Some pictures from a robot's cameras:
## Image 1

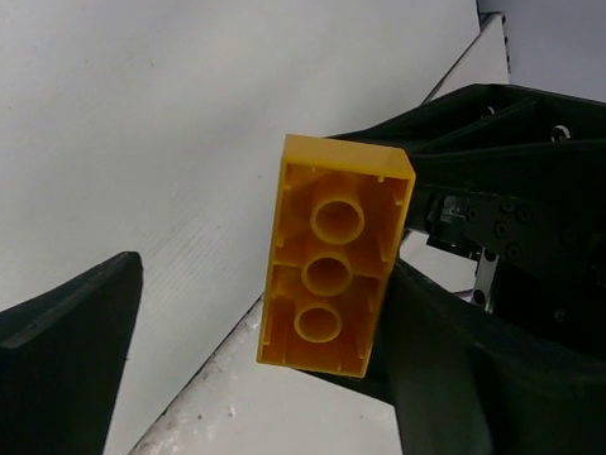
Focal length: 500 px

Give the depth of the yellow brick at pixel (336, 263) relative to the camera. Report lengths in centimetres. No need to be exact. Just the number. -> 13
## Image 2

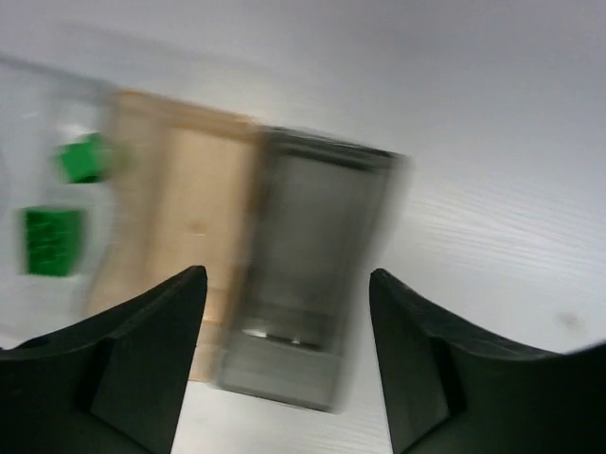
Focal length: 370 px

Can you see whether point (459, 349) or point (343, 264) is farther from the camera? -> point (343, 264)
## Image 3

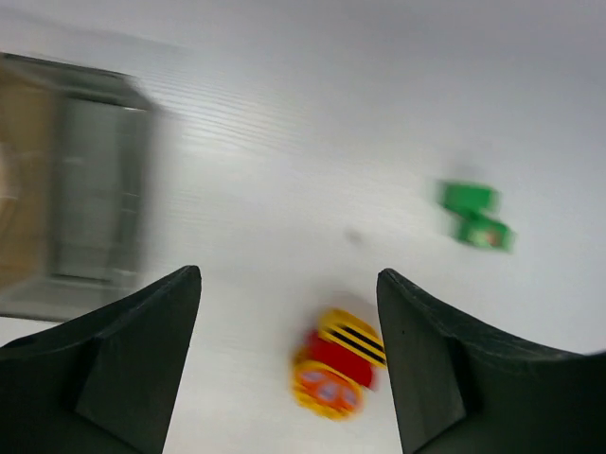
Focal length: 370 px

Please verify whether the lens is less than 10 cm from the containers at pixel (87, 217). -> No.
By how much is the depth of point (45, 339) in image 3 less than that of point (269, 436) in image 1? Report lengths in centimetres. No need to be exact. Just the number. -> 42
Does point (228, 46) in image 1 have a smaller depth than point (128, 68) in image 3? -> No.
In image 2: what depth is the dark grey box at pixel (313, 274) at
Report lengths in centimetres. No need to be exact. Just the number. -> 28
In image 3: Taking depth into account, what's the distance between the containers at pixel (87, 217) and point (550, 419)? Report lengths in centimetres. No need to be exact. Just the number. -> 31
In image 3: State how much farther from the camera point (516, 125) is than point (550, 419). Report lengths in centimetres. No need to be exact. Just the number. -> 26
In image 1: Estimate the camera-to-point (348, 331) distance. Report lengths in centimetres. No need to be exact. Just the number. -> 14
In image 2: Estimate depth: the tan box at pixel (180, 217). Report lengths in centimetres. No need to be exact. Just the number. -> 27
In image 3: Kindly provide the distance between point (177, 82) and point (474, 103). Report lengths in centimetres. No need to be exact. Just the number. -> 24
